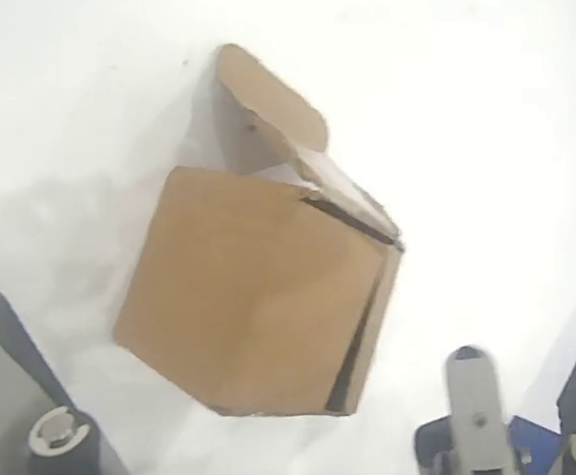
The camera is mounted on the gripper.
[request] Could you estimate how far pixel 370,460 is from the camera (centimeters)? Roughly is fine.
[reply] 38
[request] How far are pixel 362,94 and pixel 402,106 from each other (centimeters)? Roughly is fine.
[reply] 4
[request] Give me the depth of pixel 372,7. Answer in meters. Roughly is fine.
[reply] 0.29
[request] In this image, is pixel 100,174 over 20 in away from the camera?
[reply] No
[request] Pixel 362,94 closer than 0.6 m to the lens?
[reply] Yes
